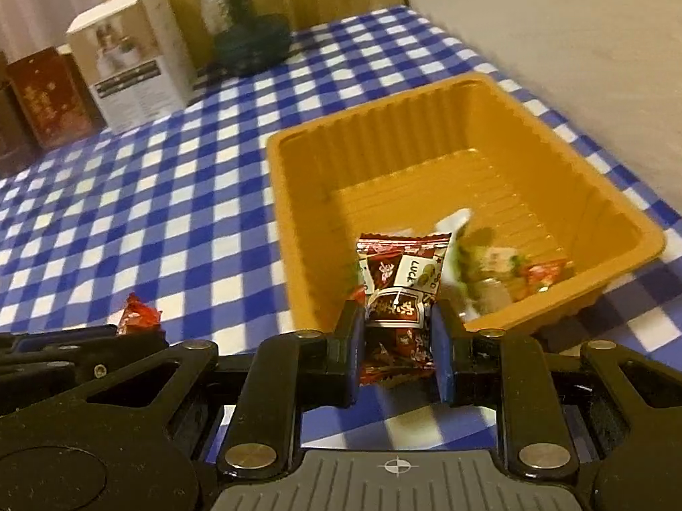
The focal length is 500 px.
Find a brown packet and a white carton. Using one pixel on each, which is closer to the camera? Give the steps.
Brown packet: at (399, 267), depth ~ 15.0 cm
White carton: at (128, 43), depth ~ 62.5 cm
Depths: 15.0 < 62.5
Answer: brown packet
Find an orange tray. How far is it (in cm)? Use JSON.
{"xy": [392, 165], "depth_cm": 47.6}
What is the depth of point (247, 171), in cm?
53.4
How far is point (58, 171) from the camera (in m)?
0.65
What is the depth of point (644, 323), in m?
0.29
